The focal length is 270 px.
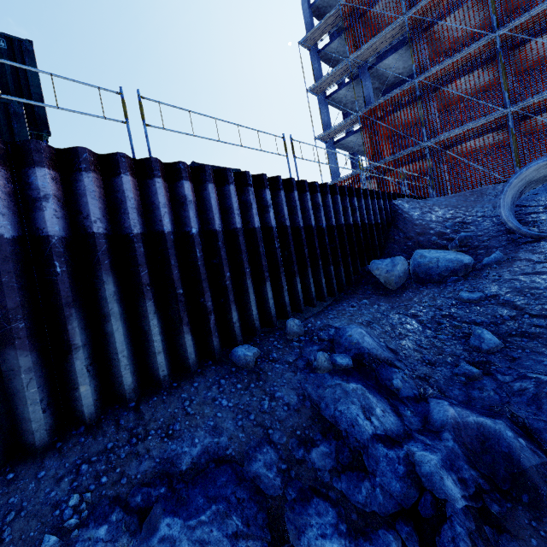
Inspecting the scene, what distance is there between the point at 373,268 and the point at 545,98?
51.4ft

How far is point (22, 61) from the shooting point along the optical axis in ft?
24.5

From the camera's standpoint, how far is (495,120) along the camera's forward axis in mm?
15672

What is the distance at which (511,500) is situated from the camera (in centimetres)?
293

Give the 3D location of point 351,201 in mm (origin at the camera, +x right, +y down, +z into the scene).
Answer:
(2569, -2372, 8984)

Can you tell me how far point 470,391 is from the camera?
4188 mm

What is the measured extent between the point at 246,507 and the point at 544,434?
3676mm

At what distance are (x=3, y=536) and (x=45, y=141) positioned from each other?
9455 mm

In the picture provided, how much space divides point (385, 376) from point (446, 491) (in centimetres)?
178

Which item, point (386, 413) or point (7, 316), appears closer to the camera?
point (7, 316)

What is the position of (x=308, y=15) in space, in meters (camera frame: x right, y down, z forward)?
(3.09, -22.48, 23.86)

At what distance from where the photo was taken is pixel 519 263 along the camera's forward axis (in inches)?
260

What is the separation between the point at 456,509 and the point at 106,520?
352cm

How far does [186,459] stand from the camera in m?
3.30

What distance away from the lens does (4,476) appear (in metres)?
2.99

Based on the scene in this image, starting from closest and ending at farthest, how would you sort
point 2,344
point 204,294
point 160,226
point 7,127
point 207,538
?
point 207,538 → point 2,344 → point 160,226 → point 204,294 → point 7,127

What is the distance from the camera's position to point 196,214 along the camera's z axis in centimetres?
500

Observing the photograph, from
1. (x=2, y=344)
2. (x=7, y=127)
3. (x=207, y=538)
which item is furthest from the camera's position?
(x=7, y=127)

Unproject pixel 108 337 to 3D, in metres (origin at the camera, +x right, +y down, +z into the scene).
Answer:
(-2.34, 0.90, 3.86)

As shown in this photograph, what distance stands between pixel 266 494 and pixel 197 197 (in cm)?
463

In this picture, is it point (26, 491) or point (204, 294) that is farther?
point (204, 294)

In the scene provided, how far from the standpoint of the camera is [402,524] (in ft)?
9.35

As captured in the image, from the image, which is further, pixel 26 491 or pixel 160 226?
pixel 160 226
